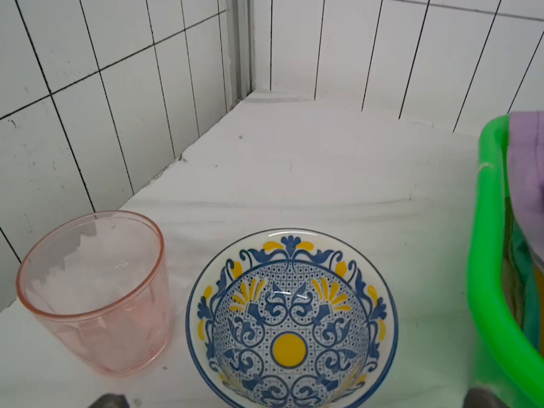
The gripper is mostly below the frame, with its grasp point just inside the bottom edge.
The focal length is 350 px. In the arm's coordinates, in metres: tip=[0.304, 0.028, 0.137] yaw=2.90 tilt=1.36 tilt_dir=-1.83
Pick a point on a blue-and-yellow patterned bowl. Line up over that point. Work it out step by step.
Blue-and-yellow patterned bowl: pixel (291, 326)
Spot straight below the gripper: below the picture
Gap right in the picture ≈ 0.021 m
Gap up in the picture ≈ 0.093 m
Picture right, in the arm's axes = (cos(yaw), sin(yaw)) = (cos(2.90), sin(2.90)) = (-0.971, 0.239)
Picture up, in the arm's axes = (-sin(yaw), cos(yaw)) = (-0.239, -0.971)
Move = gap right × picture right + gap up × picture up = 0.021 × (-0.971, 0.239) + 0.093 × (-0.239, -0.971) = (-0.043, -0.085) m
Goal = tip + move = (0.304, 0.028) + (-0.043, -0.085) = (0.261, -0.057) m
Length of the move = √((-0.043)² + (-0.085)²) = 0.095 m
Lined up already (within 0.02 m)? 0.095 ≥ 0.02, so no
